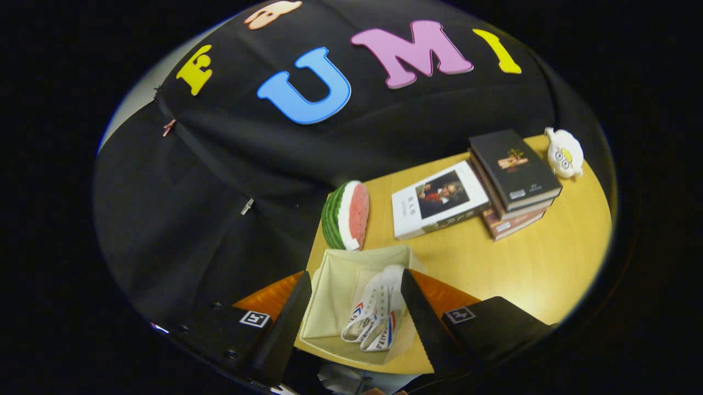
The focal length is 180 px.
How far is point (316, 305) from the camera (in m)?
0.329
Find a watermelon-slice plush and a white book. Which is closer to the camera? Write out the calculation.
Watermelon-slice plush: at (345, 210), depth ≈ 53.8 cm
White book: at (445, 199), depth ≈ 43.5 cm
Depths: 43.5 < 53.8
Answer: white book
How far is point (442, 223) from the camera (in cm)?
41.8
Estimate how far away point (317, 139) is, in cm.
70.2
